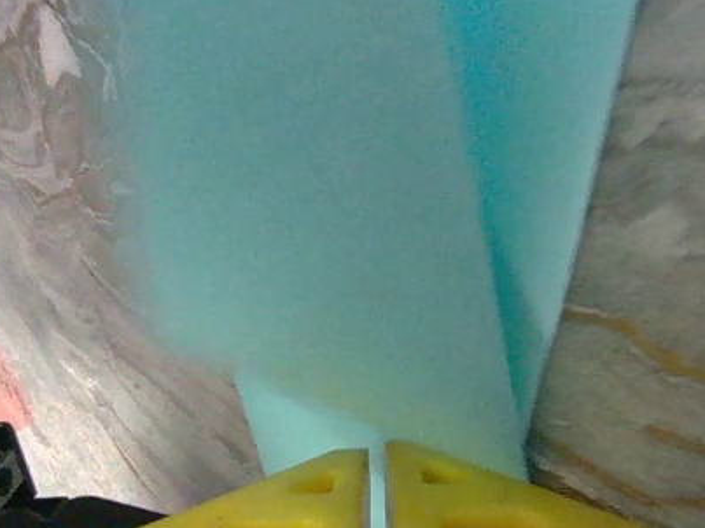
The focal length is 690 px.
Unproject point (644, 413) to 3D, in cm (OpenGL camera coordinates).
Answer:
(2.9, -1.5, -6.8)

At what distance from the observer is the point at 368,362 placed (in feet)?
0.310

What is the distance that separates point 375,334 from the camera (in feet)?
0.302

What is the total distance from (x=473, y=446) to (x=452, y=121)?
4.0 cm

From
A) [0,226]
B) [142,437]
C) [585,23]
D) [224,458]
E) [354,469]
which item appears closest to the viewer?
[585,23]

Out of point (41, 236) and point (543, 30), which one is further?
point (41, 236)

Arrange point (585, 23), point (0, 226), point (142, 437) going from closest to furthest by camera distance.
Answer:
1. point (585, 23)
2. point (142, 437)
3. point (0, 226)

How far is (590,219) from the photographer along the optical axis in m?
0.066

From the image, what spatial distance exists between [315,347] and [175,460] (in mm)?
82

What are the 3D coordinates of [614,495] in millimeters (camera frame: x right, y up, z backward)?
(28, -25, -74)

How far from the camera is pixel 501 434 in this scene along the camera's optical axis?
8.2 centimetres

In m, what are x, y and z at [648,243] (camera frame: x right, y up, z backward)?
(0.028, 0.002, -0.063)

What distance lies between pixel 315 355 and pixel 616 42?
0.063 metres

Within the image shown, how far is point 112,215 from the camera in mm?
154

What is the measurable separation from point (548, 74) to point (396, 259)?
3.1 cm

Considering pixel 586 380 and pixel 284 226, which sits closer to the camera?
pixel 586 380

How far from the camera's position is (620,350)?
68 mm

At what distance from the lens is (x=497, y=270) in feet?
0.248

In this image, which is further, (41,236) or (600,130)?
(41,236)

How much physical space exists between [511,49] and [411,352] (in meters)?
0.040

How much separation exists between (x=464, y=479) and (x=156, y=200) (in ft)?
0.264

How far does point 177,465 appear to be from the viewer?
16.9 centimetres

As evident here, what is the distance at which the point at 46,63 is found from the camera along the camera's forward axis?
6.28 inches
